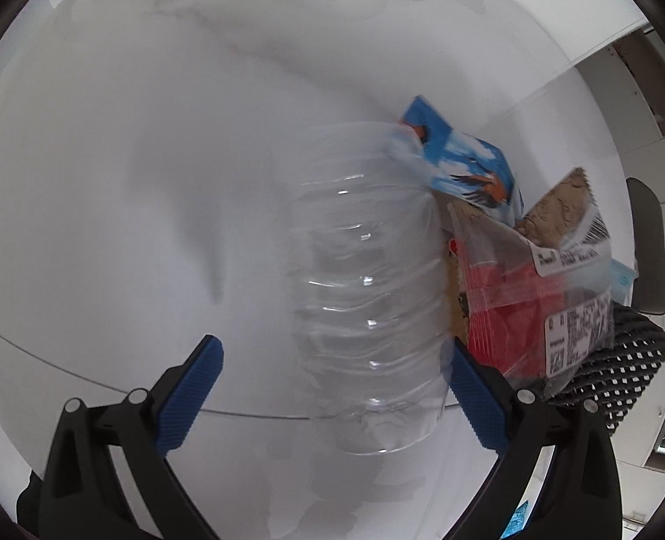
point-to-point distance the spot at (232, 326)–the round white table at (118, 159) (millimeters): 119
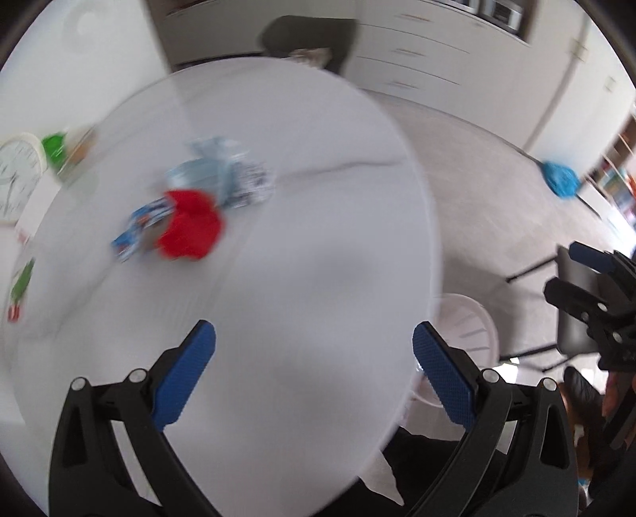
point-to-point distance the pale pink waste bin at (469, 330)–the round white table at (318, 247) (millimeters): 500
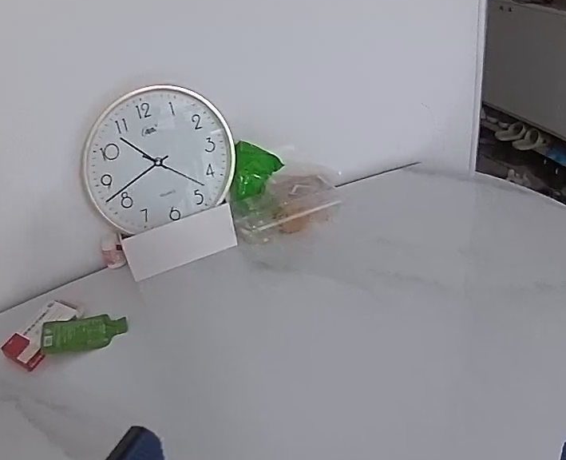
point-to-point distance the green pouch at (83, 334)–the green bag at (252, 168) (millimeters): 408
